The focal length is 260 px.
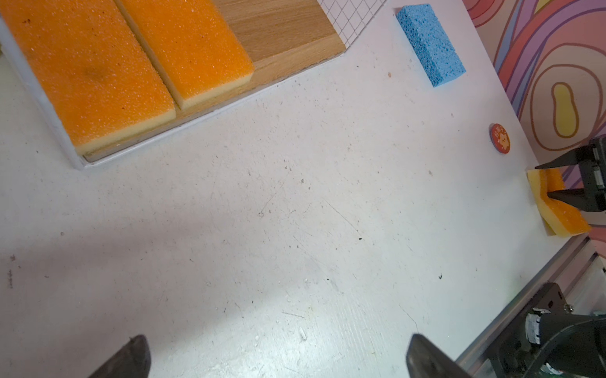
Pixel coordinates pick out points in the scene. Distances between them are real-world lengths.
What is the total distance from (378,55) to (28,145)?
38.6 cm

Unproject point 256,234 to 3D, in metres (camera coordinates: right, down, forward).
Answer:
(-0.040, 0.036, 0.219)

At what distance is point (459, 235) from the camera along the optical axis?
35.5 centimetres

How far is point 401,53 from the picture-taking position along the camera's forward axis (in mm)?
411

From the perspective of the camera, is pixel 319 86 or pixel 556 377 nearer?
pixel 319 86

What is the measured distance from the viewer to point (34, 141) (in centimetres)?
15.9

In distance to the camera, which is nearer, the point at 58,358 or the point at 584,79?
the point at 58,358

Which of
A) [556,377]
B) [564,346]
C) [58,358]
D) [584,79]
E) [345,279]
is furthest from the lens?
[584,79]

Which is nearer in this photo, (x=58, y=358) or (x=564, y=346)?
(x=58, y=358)

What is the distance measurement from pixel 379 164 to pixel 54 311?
0.312m

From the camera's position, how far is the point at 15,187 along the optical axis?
0.482 ft

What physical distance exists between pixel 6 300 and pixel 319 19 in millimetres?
357

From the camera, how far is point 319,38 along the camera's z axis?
307mm

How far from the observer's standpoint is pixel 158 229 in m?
0.181

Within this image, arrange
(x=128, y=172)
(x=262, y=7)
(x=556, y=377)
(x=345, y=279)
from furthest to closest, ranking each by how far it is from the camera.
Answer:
(x=556, y=377)
(x=262, y=7)
(x=345, y=279)
(x=128, y=172)

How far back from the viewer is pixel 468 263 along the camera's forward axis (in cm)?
34.9

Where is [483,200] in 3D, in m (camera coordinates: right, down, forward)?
(0.257, 0.017, 0.406)

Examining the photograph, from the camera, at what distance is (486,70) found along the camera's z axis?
53.7 cm

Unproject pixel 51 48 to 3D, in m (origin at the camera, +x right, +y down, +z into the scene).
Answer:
(-0.155, -0.081, 0.150)

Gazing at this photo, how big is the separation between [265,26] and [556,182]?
0.533 m

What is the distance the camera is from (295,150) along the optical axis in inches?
10.38

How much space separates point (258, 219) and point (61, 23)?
0.181m

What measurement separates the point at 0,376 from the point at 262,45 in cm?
29.4
